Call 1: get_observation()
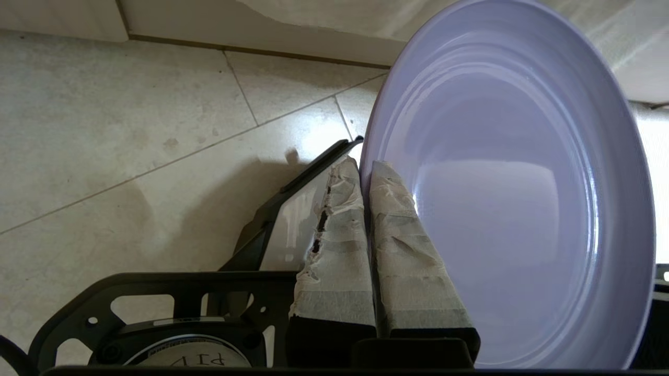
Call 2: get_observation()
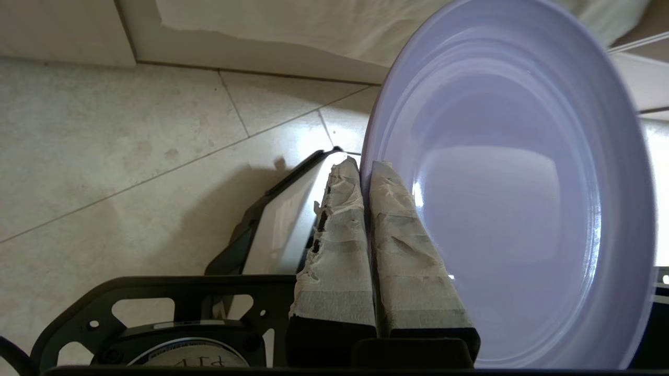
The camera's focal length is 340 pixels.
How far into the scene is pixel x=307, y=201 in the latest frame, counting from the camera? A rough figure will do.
~22 inches
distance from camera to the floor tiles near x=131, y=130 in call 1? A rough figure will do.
~23 inches
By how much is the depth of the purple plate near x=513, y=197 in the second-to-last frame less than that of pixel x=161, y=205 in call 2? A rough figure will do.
20 inches
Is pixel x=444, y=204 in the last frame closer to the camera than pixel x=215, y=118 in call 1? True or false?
true
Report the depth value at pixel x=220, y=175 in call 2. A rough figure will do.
~29 inches
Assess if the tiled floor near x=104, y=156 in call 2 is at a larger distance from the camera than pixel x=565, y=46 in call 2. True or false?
true
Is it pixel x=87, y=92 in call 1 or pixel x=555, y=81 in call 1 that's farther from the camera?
pixel x=87, y=92 in call 1
